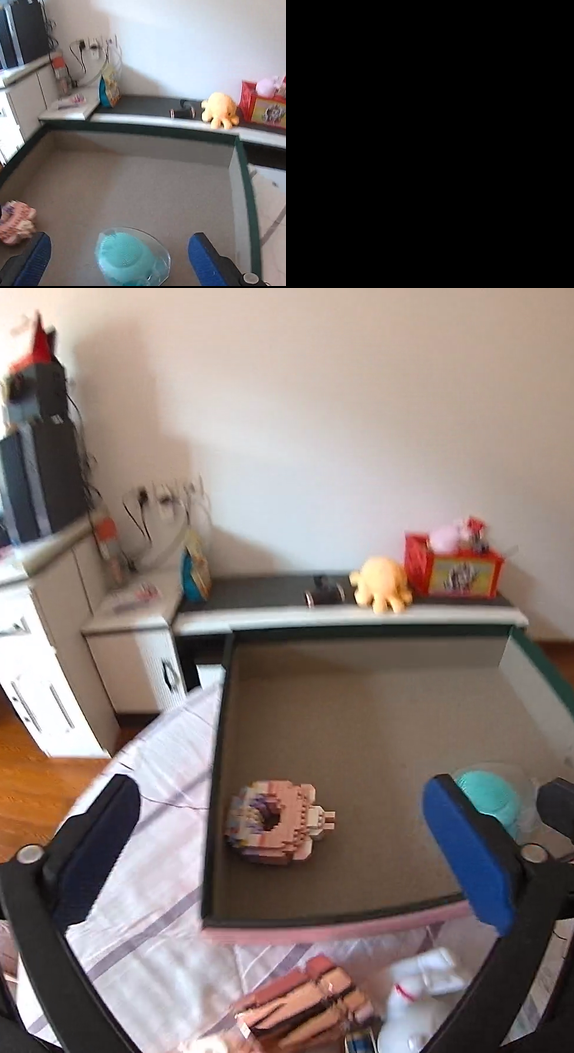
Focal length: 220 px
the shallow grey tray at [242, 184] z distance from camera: 210mm
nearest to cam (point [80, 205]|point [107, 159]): point [80, 205]
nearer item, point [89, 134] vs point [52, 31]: point [89, 134]
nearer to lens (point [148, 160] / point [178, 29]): point [148, 160]
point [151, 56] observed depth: 1176mm
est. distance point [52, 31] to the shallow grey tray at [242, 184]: 1381mm
